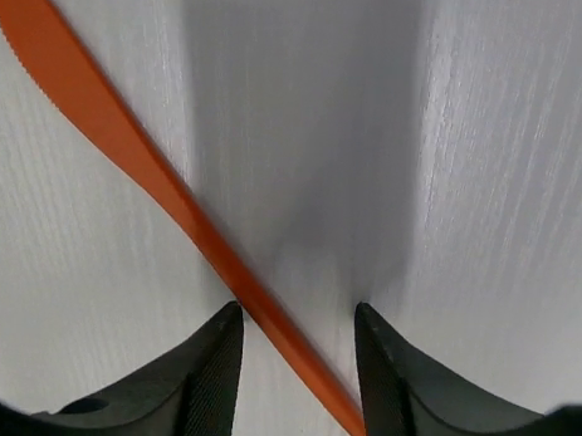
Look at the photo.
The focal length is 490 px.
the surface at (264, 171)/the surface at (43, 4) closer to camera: the surface at (43, 4)
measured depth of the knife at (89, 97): 12.1 centimetres
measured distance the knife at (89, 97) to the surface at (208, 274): 5.9 centimetres
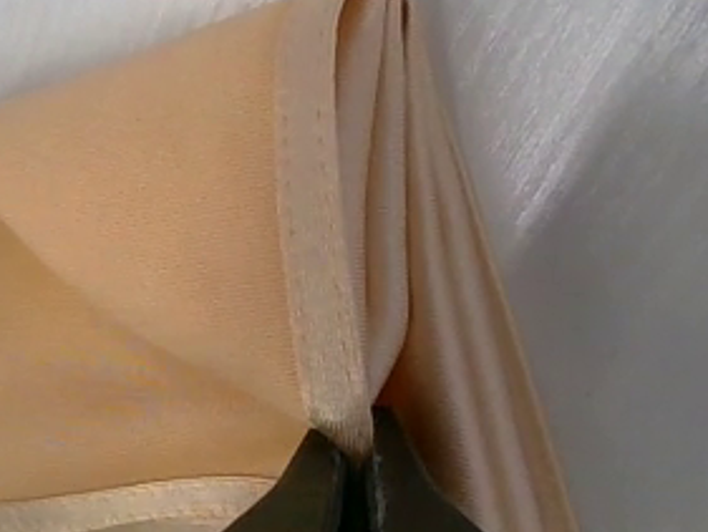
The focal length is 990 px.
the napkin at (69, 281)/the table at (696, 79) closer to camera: the table
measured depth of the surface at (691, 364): 13.9 centimetres
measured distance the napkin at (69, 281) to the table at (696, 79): 10.3 centimetres
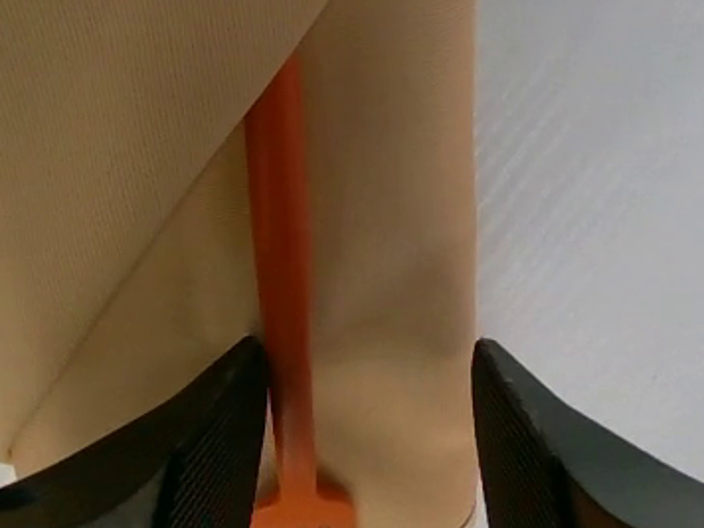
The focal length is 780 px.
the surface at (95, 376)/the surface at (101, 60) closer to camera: the surface at (101, 60)
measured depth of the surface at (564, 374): 18.7 centimetres
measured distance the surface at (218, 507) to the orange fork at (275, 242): 4.9 centimetres
